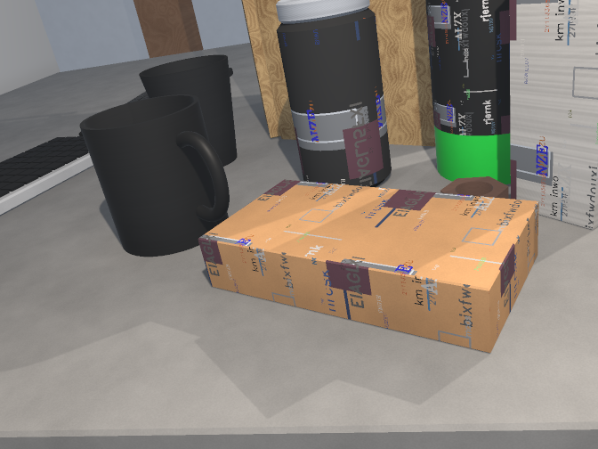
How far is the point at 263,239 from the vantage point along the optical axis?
12.59 inches

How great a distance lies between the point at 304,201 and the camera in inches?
14.11

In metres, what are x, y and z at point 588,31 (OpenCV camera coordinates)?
(0.155, -0.103, 0.290)

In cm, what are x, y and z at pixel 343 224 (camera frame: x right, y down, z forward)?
(2.6, 0.0, 31.9)

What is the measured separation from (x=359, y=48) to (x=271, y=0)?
19.0 cm

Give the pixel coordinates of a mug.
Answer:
[157,173]

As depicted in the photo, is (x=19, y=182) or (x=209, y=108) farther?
(x=19, y=182)

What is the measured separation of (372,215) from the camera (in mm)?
323

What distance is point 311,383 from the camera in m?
0.257

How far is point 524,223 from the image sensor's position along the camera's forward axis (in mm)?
284

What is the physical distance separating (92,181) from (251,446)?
1.430ft

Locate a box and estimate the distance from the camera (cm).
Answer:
[381, 257], 27.8 cm

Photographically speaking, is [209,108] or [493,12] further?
[209,108]

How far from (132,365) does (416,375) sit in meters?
0.149

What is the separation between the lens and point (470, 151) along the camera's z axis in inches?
16.16

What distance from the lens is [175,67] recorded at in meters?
0.583

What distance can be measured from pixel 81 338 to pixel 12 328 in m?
0.059

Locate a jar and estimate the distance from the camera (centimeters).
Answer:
(335, 90), 40.4 centimeters

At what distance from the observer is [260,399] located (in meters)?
0.253

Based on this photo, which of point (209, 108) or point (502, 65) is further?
point (209, 108)
